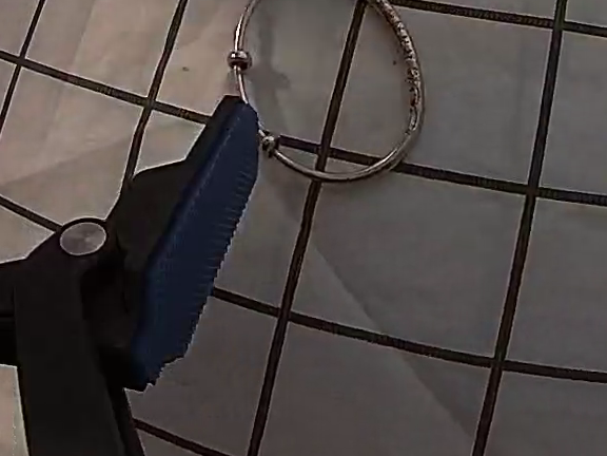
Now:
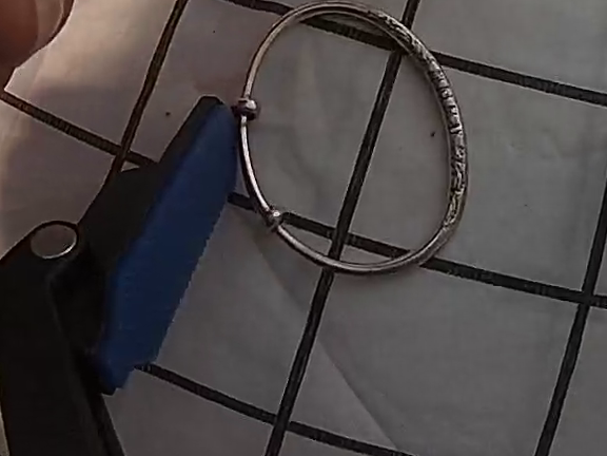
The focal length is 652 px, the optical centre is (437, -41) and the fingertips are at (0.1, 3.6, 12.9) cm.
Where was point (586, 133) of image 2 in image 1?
[523, 50]
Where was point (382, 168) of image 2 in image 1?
[353, 92]
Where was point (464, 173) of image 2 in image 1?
[420, 91]
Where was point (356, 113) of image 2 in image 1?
[331, 50]
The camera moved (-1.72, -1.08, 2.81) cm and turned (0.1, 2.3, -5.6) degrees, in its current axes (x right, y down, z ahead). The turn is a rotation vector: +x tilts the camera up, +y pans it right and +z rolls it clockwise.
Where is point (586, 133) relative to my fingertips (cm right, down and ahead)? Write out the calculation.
In image 1: (523, 50)
Lens distortion: small
Corrected for the turn = (523, 50) rotated by (-0.1, -2.3, 5.6) degrees = (487, 57)
Shift in x = 487 - 586 = -99 px
Pixels from centre = 487 - 437 = 50 px
Depth = (focal length * move right - pixels from centre * move ahead) / shift = (652 * (-1.72) - 50 * 2.81) / (-99) = (-1121.44 - 140.5) / (-99) = -1261.94 / (-99) = 12.7 cm
Right of the camera = (x - centre x) * depth / focal length = (586 - 437) * 12.7 / 652 = 2.9 cm
Down from the camera = (y - centre y) * depth / focal length = (133 - (-41)) * 12.7 / 652 = 3.4 cm
Offset = (right, down, depth) - fingertips = (2.9, 3.4, 12.7) - (0.1, 3.6, 12.9) = (2.8, -0.2, -0.2) cm
Would the fingertips close on that exact spot? maybe
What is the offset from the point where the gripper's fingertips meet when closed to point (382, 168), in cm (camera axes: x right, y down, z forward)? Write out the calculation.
In image 1: (353, 92)
Lens distortion: small
Corrected for the turn = (353, 92) rotated by (-0.1, -2.3, 5.6) degrees = (313, 84)
Shift in y = 84 - 168 = -84 px
Pixels from centre = 84 - (-41) = 125 px
Depth = (focal length * move down - pixels from centre * move ahead) / shift = (652 * (-1.08) - 125 * 2.81) / (-84) = (-704.16 - 351.25) / (-84) = -1055.41 / (-84) = 12.6 cm
Right of the camera ≈ -1.1 cm
Down from the camera ≈ 4.2 cm
Offset = (right, down, depth) - fingertips = (-1.1, 4.2, 12.6) - (0.1, 3.6, 12.9) = (-1.2, 0.6, -0.3) cm
Would the fingertips close on that exact spot? yes
